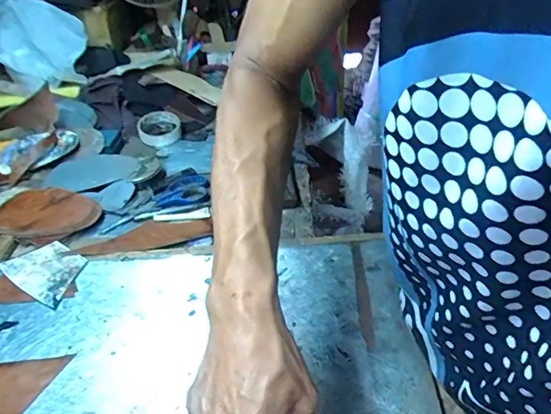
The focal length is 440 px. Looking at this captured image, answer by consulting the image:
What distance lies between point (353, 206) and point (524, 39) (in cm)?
90.1

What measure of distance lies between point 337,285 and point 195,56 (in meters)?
0.822

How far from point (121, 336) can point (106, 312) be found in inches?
1.72

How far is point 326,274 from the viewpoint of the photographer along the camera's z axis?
0.489 meters

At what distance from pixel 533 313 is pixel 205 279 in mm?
341

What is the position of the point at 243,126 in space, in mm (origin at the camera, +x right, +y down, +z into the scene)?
(-27, -68, 367)

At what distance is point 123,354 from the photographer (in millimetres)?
443

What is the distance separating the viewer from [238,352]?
0.291m

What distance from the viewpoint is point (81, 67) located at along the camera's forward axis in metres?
1.066

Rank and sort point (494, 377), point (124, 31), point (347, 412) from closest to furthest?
point (494, 377) < point (347, 412) < point (124, 31)

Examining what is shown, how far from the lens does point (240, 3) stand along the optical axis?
4.824 feet

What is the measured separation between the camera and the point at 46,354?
0.449 meters

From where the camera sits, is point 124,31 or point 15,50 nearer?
point 15,50

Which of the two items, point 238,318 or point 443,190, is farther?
point 238,318

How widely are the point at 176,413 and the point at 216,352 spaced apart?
127mm

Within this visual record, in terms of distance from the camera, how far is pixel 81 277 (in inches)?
20.83

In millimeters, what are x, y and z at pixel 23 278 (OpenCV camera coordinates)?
(-309, 88, 530)

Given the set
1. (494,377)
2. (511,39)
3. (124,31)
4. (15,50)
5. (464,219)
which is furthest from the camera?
(124,31)

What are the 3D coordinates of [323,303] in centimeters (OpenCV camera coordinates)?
(5.0, 10.0, 46.2)

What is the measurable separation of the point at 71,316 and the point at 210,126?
0.529 m

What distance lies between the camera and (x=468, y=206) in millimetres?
220

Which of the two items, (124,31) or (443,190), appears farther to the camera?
(124,31)

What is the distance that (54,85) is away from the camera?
3.369ft
